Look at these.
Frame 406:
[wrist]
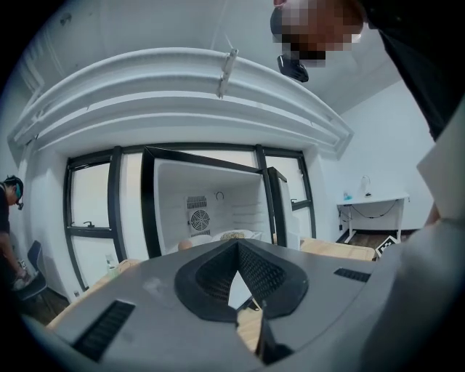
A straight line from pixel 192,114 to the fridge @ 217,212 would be 36.1in long.
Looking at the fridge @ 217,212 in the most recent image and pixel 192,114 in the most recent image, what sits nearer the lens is the fridge @ 217,212 in the most recent image.
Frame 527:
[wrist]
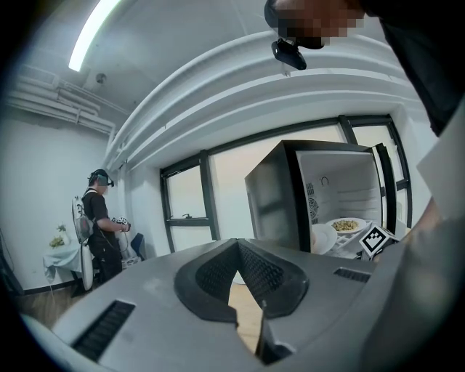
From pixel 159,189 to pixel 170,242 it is 34.3in.
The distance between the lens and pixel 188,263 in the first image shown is 2.5in.
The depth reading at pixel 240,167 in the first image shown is 13.2in.
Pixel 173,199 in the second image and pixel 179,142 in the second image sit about 33.6in from each other.
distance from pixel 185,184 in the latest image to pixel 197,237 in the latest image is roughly 28.6in
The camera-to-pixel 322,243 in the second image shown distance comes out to 9.7in.
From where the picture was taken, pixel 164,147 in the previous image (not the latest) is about 39.5in away.
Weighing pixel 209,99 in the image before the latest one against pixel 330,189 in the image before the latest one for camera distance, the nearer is pixel 209,99 in the image before the latest one.
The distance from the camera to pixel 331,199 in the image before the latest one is 55.2in.
